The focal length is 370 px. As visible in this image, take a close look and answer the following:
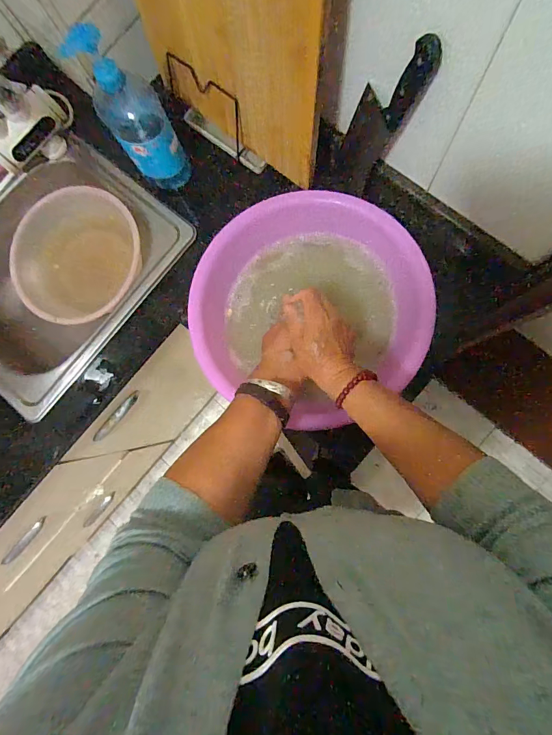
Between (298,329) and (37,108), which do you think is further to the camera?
(37,108)

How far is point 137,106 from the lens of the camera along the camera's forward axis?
1.720ft

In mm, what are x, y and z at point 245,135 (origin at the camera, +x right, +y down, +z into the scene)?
(-49, -370, 584)

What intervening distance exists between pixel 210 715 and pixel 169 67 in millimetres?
764

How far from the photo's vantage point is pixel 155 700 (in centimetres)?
15.6

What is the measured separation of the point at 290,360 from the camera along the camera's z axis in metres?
0.440

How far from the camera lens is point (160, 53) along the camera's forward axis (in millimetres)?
567

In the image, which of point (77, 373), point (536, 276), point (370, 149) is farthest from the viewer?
point (77, 373)

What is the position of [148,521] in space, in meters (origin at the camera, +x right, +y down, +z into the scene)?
(-0.104, 0.125, 0.296)

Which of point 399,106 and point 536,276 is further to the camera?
point 536,276

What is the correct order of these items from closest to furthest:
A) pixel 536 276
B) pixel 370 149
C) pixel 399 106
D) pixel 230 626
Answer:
pixel 230 626, pixel 399 106, pixel 536 276, pixel 370 149

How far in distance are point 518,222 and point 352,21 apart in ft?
1.048

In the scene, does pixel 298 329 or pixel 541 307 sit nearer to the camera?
pixel 298 329

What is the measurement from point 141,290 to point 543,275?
616 mm

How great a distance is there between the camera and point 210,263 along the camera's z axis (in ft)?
1.686

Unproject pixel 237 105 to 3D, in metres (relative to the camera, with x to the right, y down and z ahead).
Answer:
(-0.058, -0.391, 0.547)

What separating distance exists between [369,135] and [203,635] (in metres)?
0.613

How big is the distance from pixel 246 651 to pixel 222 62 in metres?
0.649

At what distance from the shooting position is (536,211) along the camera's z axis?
0.460 metres

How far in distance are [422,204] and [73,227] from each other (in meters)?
0.685

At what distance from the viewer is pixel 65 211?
75.6 centimetres

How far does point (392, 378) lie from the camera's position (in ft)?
1.627

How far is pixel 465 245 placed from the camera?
561 millimetres
